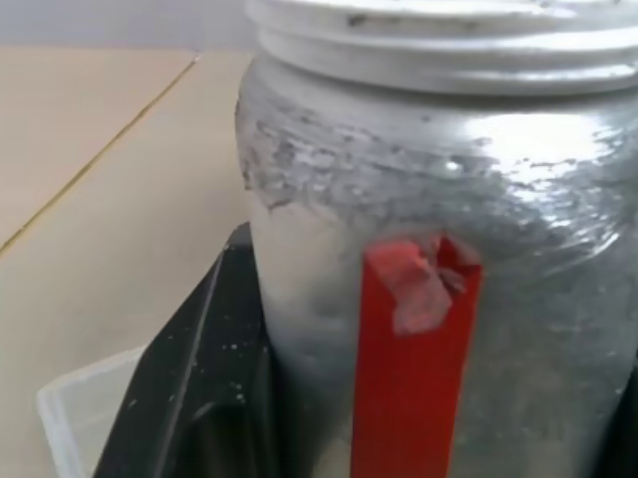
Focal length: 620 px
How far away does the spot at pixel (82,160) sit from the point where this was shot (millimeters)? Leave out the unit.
477

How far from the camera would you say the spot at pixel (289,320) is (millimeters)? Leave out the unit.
62

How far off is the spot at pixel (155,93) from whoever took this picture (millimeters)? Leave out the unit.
586

